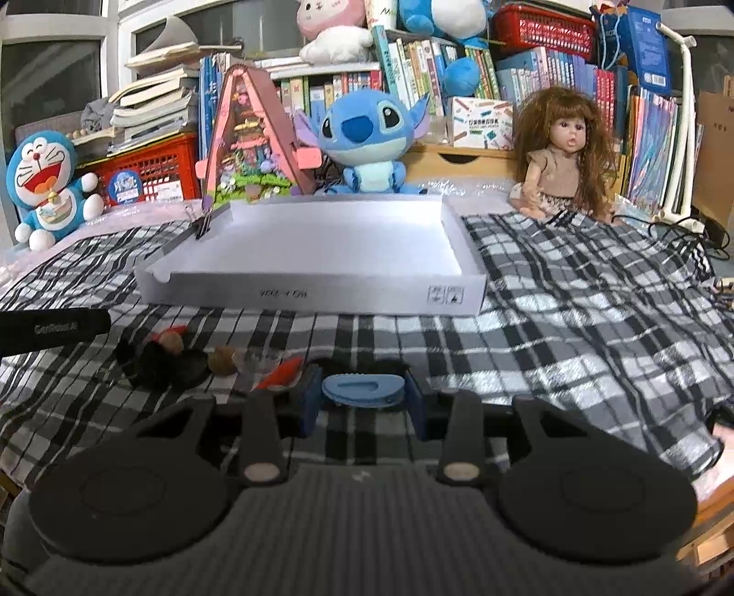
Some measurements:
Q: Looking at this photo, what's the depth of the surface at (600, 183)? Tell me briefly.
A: From the lens, the surface at (600, 183) is about 44.6 cm away.
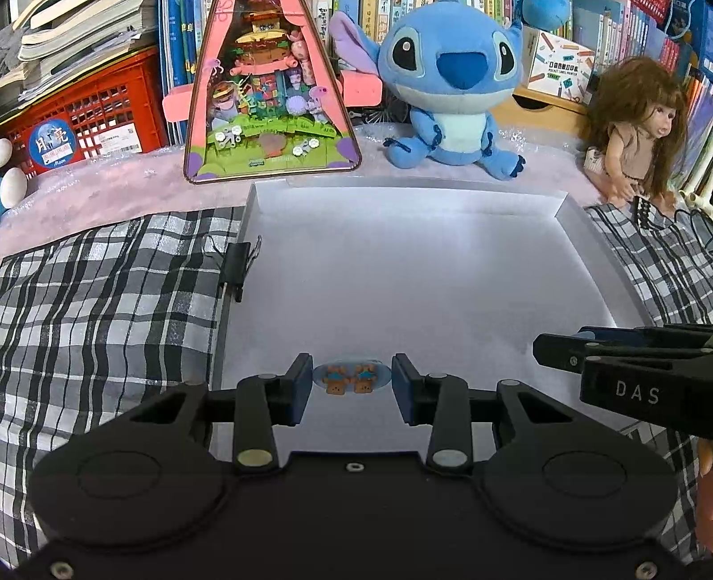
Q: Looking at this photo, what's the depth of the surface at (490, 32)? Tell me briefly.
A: From the lens, the surface at (490, 32) is about 22.2 cm away.
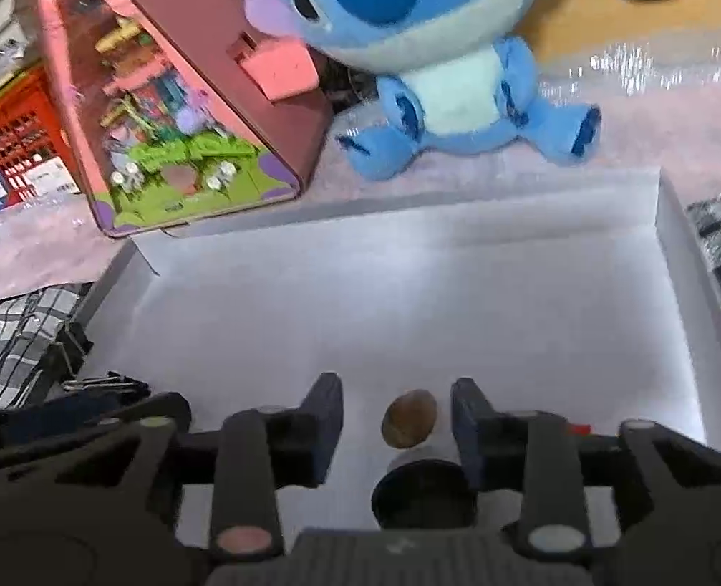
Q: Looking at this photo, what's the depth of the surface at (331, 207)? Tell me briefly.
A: From the lens, the surface at (331, 207) is about 26.0 cm away.
